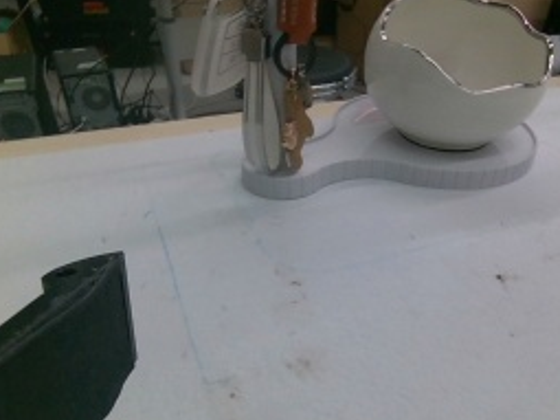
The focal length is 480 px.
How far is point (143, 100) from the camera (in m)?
2.073
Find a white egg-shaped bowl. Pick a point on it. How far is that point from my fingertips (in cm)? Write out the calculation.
Where the fingertips would meet: at (352, 277), depth ≈ 11.4 cm
White egg-shaped bowl: at (457, 58), depth ≈ 39.7 cm
Ahead = object depth - fingertip depth = 39.7 - 11.4 = 28.3 cm
Right of the fingertips ≈ 11.2 cm
Down from the fingertips ≈ -16.5 cm
Distance = √(ahead² + right² + down²) = √(28.3² + 11.2² + (-16.5)²) = 34.6 cm
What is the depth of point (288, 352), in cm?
22.3
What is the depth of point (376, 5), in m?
2.225
